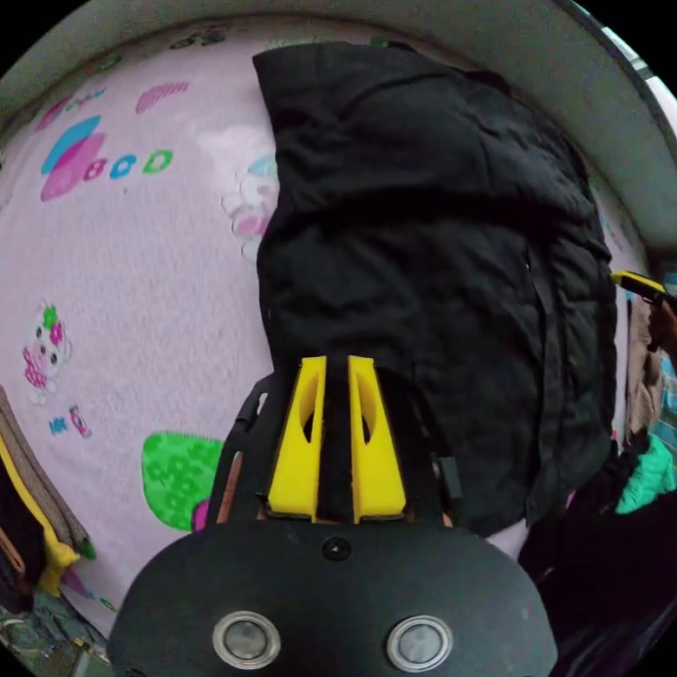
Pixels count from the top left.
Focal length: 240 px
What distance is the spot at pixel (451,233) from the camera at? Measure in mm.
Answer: approximately 167 millimetres
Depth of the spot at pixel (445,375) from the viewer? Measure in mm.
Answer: approximately 180 millimetres
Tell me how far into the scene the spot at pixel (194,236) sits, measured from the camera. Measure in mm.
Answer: approximately 167 millimetres
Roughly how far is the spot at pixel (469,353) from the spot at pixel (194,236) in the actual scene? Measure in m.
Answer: approximately 0.238 metres
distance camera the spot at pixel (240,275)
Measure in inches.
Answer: approximately 6.8 inches
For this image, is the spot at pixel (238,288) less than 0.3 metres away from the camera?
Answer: yes
